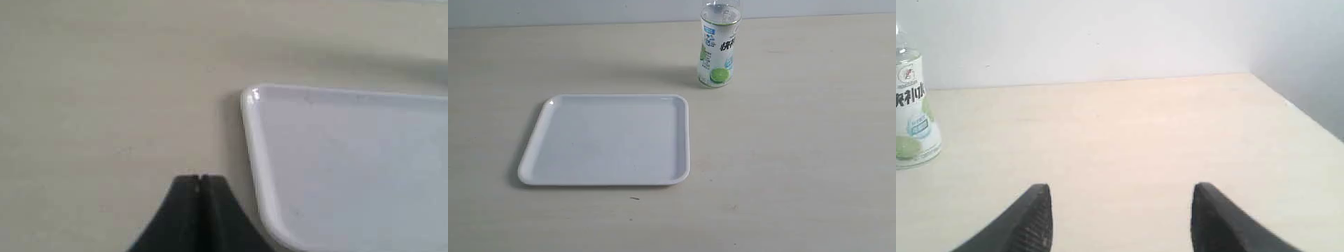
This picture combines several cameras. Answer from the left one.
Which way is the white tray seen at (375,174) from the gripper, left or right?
right
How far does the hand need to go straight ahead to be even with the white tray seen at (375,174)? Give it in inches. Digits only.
9.6
